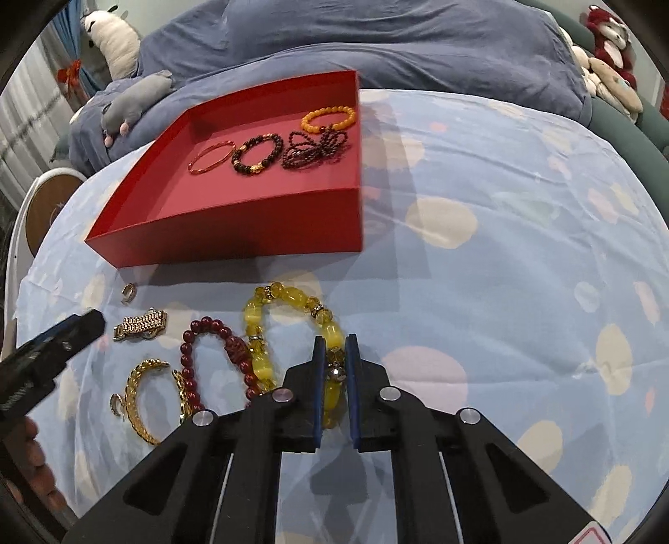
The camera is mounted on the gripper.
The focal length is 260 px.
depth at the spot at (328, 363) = 5 inches.
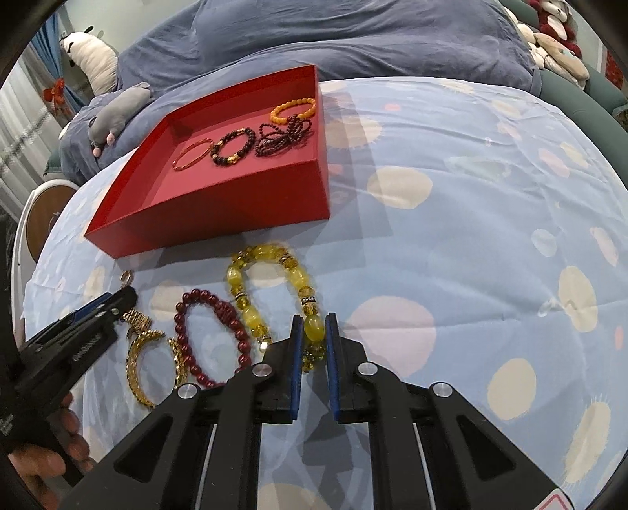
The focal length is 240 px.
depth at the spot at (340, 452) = 4 inches.
